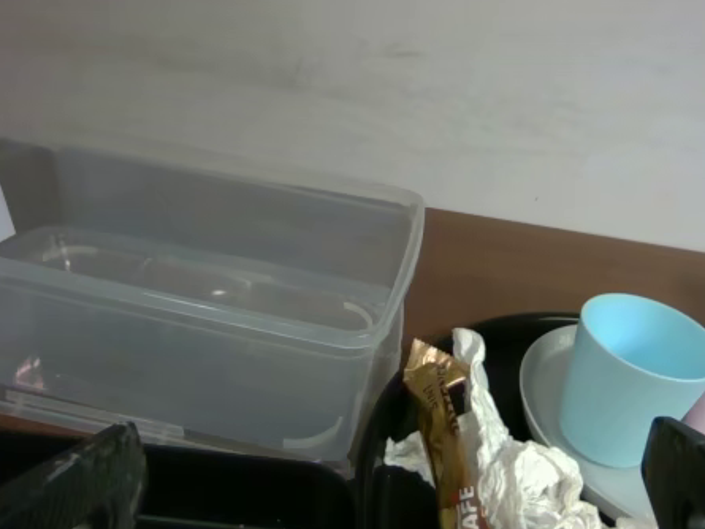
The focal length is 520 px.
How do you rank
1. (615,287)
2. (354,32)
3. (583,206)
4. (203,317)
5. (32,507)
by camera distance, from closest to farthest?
(32,507) → (203,317) → (615,287) → (354,32) → (583,206)

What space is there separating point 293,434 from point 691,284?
1.517 feet

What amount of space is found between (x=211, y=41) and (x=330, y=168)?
18.6cm

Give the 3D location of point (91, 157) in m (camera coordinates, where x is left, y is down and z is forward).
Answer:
(0.212, -0.087, 0.437)

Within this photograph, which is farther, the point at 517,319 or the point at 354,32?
the point at 354,32

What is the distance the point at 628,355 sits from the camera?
0.311m

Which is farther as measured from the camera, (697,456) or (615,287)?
(615,287)

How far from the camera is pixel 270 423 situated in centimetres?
29.3

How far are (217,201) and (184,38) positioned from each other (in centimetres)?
24.6

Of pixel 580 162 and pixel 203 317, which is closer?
pixel 203 317

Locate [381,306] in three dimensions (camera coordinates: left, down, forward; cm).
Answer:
(-2.4, 3.4, 41.9)

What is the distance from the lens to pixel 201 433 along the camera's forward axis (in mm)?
302

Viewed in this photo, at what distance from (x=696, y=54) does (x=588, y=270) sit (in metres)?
0.248

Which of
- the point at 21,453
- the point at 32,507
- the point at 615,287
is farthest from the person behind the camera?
the point at 615,287

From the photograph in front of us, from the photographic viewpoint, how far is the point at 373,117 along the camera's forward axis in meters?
0.585

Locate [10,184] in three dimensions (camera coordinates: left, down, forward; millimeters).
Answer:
(262, -62, 417)

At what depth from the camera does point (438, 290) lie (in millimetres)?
465

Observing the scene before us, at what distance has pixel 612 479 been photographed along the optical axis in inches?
11.36

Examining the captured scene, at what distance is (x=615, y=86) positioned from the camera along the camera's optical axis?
0.526 m

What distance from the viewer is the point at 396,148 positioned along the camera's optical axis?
0.598 meters

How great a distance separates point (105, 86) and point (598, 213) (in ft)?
1.958

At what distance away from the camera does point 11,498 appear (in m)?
0.070

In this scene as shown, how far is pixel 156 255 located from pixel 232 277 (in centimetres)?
7.5
